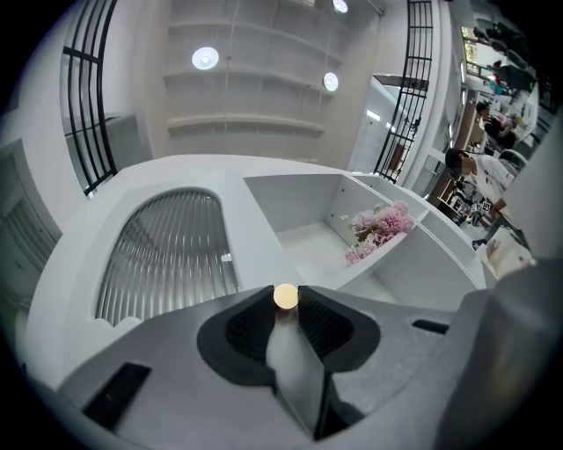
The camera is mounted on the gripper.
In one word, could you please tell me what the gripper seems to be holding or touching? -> Knob
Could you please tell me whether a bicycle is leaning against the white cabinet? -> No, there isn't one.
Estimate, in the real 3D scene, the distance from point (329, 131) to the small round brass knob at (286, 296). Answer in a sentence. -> Taking depth into account, point (329, 131) and the small round brass knob at (286, 296) are 6.18m apart.
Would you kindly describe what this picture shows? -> A fisheye view past a dark gripper shows a white cabinet with a ribbed arched panel and an open compartment of pink flowers, with people in a cluttered room on the right.
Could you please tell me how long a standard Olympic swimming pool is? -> A standard Olympic swimming pool is 50 metres long.
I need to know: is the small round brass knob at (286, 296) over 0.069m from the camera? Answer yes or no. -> Yes.
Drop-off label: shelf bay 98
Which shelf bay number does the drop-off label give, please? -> The label gives shelf bay 98.
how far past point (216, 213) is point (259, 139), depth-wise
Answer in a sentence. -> The difference in camera distance, point (259, 139) minus point (216, 213), is 3.86m.
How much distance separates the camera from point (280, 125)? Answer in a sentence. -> The estimated depth of point (280, 125) from the camera is 3.99m.
